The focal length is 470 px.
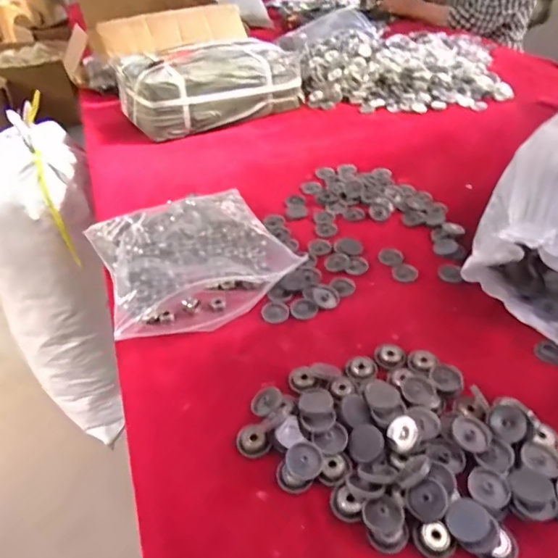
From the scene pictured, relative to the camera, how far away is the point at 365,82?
3.936ft

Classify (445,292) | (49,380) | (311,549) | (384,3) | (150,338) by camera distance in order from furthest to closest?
(384,3)
(49,380)
(445,292)
(150,338)
(311,549)

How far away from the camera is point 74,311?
1121mm

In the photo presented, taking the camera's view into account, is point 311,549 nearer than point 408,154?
Yes

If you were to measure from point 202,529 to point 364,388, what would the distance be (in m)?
0.21

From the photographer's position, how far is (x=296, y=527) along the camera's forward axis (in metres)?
0.39

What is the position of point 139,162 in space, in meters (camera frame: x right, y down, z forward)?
(-0.269, -0.224, 0.908)

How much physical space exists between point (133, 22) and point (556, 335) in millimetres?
1194

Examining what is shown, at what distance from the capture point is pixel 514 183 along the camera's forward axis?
630 mm

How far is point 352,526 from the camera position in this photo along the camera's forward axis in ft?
1.29

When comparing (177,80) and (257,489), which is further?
(177,80)

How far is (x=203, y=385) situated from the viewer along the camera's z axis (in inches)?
19.78

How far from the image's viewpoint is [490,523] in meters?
0.38

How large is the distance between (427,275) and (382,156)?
401 millimetres

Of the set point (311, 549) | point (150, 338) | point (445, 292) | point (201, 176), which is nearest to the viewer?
point (311, 549)

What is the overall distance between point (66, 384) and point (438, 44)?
1578mm

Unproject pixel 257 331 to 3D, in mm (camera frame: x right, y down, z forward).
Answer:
(-26, 64, 570)

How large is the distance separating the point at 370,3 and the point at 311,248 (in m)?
1.67

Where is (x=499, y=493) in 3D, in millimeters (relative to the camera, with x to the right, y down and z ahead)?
(188, 182, 401)

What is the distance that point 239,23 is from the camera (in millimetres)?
1301

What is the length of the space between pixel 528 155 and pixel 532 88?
2.646ft

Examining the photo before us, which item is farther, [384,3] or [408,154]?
[384,3]

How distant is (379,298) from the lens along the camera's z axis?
620mm
